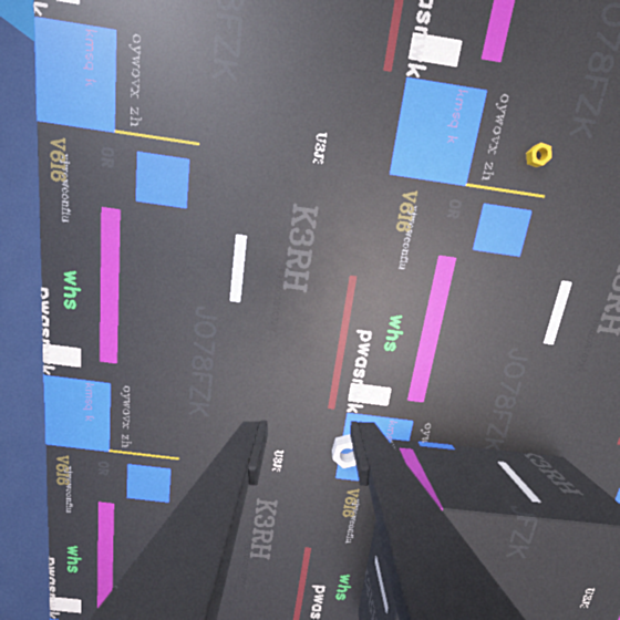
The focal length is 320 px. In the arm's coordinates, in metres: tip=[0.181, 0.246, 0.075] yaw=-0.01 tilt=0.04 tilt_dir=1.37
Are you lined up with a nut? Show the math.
Nut: pixel (340, 456)
Spot straight below the gripper: (308, 336)
Offset right in the image ≈ 0.021 m
Offset up in the image ≈ -0.078 m
Image right, in the arm's axes = (cos(yaw), sin(yaw)) = (cos(-0.01), sin(-0.01)) = (1.000, -0.010)
Image up, in the arm's axes = (-sin(yaw), cos(yaw)) = (0.010, 1.000)
Move = offset right × image right + offset up × image up = 0.021 × (1.000, -0.010) + (-0.078) × (0.010, 1.000) = (0.020, -0.078) m
Target = tip + move = (0.181, 0.246) + (0.020, -0.078) = (0.201, 0.168) m
Distance to move = √(0.020² + (-0.078)²) = 0.081 m
Lined up (within 0.02 m)? 0.081 ≥ 0.02, so no
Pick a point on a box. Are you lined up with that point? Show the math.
Box: pixel (517, 530)
Spot straight below the gripper: (308, 336)
Offset right in the image ≈ 0.101 m
Offset up in the image ≈ -0.081 m
Image right, in the arm's axes = (cos(yaw), sin(yaw)) = (cos(-0.01), sin(-0.01)) = (1.000, -0.010)
Image up, in the arm's axes = (-sin(yaw), cos(yaw)) = (0.010, 1.000)
Move = offset right × image right + offset up × image up = 0.101 × (1.000, -0.010) + (-0.081) × (0.010, 1.000) = (0.100, -0.082) m
Target = tip + move = (0.181, 0.246) + (0.100, -0.082) = (0.281, 0.164) m
Distance to move = √(0.100² + (-0.082)²) = 0.129 m
Lined up (within 0.02 m)? 0.129 ≥ 0.02, so no
